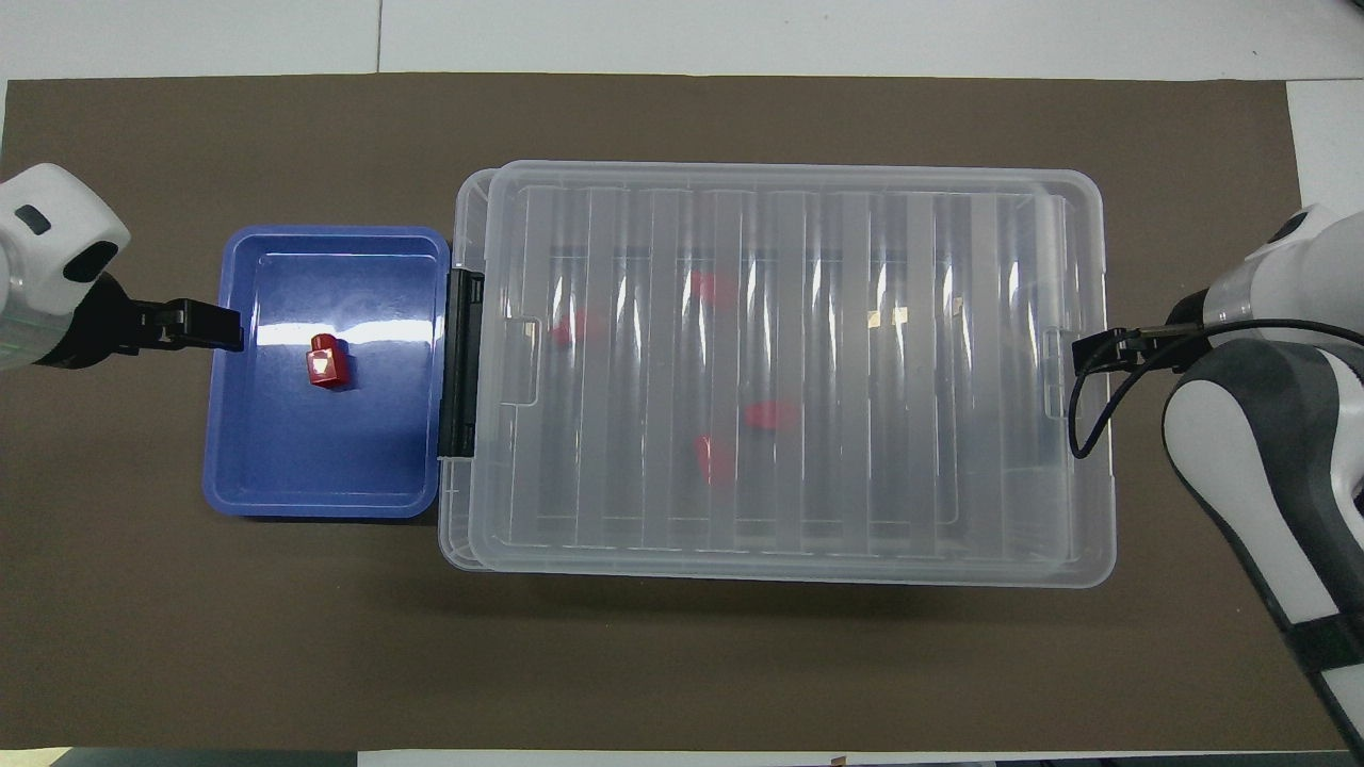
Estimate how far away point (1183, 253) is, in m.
0.88
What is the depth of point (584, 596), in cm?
83.5
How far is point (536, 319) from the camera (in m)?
0.69
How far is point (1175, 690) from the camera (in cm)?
81.6
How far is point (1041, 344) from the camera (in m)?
0.68
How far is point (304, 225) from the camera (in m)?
0.86
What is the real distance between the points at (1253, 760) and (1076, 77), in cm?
81.6
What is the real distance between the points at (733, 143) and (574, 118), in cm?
19.7
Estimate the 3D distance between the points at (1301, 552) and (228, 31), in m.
1.16
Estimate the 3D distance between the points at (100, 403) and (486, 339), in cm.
52.7
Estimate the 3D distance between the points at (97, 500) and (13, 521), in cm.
9.8
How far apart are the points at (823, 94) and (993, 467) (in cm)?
49.8
